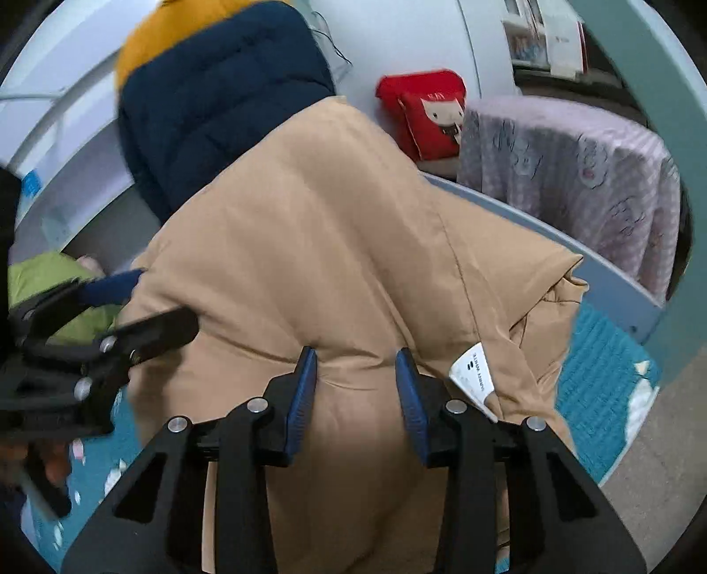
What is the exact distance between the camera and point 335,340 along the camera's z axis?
116 millimetres

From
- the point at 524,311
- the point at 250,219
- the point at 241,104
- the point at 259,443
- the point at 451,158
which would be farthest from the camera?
the point at 451,158

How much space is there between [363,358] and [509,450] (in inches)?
2.86

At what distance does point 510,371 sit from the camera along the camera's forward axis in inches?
3.72

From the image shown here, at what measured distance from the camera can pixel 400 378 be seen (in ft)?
0.348

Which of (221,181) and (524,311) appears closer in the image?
(524,311)

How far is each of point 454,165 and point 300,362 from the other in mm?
1027

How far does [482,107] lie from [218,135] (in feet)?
1.967

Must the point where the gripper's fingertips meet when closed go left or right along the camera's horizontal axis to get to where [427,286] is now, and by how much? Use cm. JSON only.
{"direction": "right", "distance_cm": 2.9}

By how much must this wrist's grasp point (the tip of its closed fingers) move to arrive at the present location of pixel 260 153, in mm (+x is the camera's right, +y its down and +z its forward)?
(-53, -114, 6)

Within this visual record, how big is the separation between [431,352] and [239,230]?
106mm

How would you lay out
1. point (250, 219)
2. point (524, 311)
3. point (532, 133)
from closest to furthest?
point (524, 311) < point (250, 219) < point (532, 133)

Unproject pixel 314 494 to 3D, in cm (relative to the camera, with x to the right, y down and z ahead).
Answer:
(-1.5, 8.2, 8.6)

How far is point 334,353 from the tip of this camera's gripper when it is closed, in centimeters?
1.7

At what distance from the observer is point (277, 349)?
11.8 cm

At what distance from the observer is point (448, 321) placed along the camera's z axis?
0.339ft

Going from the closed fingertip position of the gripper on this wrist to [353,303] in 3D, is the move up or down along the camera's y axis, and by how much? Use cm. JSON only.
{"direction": "up", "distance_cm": 3.1}

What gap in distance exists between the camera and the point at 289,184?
125 mm

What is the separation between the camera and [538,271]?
102mm

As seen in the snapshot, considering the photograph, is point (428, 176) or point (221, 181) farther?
point (428, 176)

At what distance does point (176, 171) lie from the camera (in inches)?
19.26

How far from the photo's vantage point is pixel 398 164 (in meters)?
0.114

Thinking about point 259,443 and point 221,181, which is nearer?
point 259,443

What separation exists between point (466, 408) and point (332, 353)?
0.063 metres

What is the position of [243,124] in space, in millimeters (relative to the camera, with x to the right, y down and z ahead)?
(-254, -386, 516)

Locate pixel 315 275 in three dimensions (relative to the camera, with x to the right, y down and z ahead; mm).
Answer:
(-16, -6, 116)

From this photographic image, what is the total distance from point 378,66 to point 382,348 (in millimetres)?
1174
